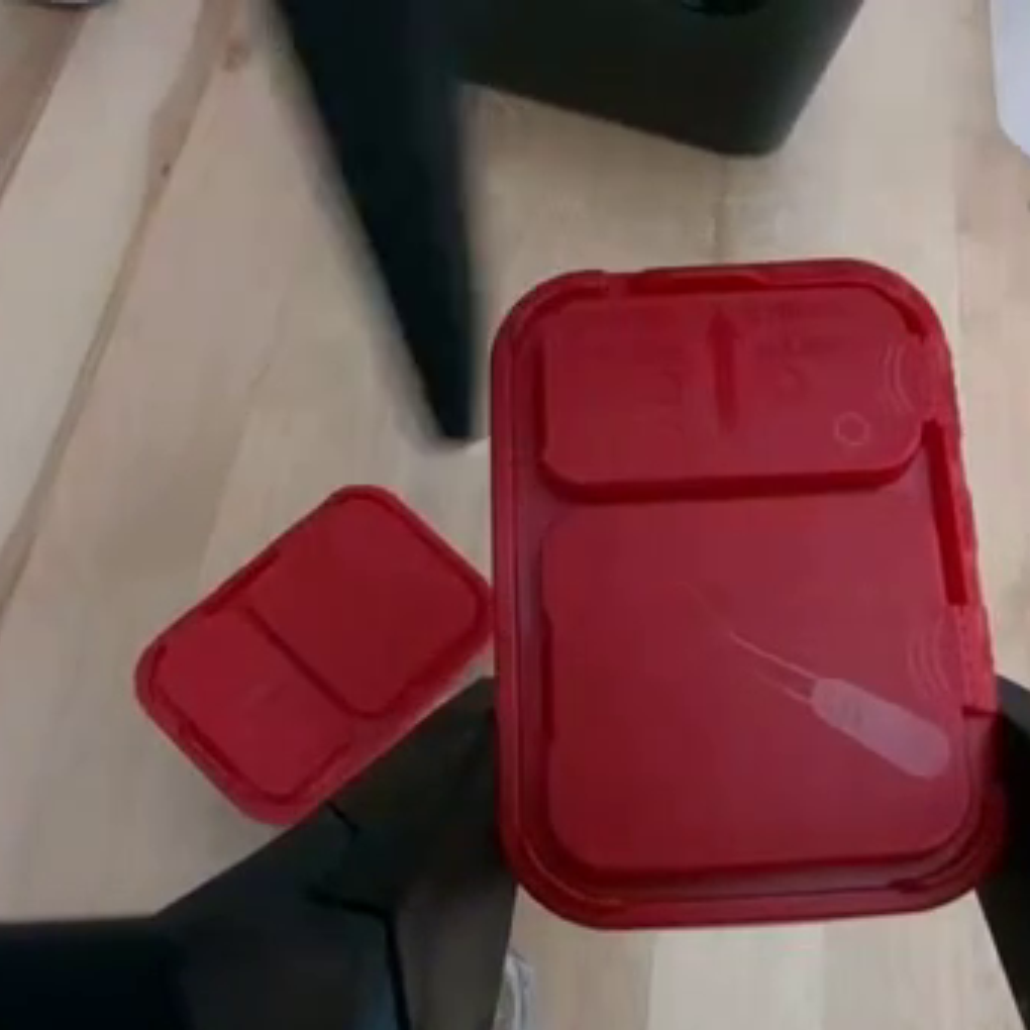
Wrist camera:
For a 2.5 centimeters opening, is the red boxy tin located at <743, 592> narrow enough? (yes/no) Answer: no
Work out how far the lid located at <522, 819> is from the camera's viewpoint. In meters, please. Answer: 0.087
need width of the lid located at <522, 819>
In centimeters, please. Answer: 4.5
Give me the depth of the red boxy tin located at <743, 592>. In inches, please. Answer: 3.6
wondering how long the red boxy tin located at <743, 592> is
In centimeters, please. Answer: 6.3
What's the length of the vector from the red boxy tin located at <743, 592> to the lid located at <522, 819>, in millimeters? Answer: 29
